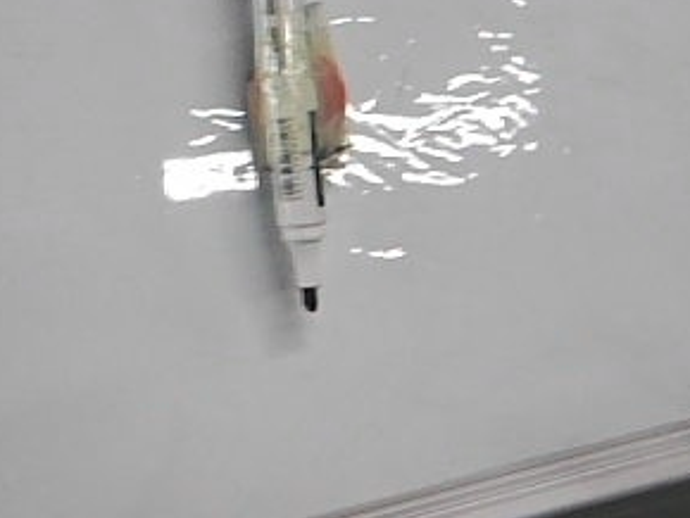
Query: I want to know how far the surface at (220, 272) is from the camera.
Result: 0.351 meters
Query: How far from the camera would you say the surface at (557, 129) is?
Result: 0.372 meters
Query: Say the depth of the surface at (626, 488).
Result: 0.378 meters
Query: Could you estimate how far the surface at (32, 509) is from the camera?
Result: 0.343 meters
Query: What's the depth to the surface at (436, 155)?
Result: 0.364 meters
